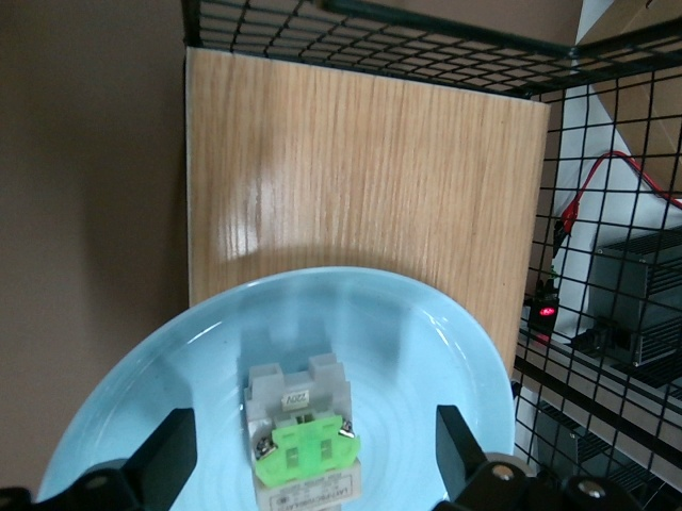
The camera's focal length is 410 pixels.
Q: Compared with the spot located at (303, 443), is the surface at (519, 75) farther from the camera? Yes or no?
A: Yes
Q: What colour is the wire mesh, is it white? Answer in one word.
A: Black
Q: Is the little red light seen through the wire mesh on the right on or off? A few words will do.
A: It is on, glowing
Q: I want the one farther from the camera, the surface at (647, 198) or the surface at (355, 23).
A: The surface at (647, 198)
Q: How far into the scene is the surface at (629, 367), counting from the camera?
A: Roughly 16.6 in
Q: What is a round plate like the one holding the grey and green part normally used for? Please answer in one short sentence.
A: It is normally used for serving or holding food.
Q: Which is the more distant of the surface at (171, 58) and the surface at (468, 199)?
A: The surface at (171, 58)
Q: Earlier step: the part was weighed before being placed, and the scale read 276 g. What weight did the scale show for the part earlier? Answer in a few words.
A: 276 g
